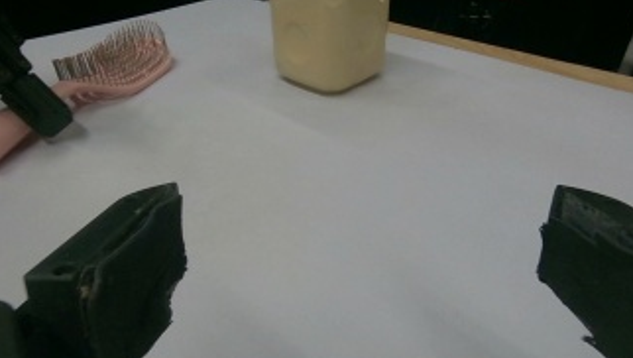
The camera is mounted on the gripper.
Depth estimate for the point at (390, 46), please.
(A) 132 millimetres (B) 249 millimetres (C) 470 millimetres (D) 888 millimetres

(C) 470 millimetres

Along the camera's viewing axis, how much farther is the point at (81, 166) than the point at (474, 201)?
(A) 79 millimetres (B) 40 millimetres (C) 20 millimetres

(B) 40 millimetres

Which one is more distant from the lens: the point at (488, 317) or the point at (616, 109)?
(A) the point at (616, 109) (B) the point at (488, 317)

(A) the point at (616, 109)

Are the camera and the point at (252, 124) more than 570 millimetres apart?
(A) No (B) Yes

(A) No

